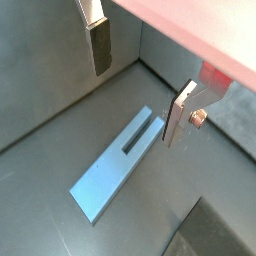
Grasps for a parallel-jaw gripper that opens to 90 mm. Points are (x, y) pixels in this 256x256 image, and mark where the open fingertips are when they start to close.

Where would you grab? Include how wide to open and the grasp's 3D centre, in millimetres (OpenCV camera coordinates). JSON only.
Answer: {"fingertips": [[110, 138], [141, 175]], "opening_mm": 62, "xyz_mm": [0, 30, 224]}

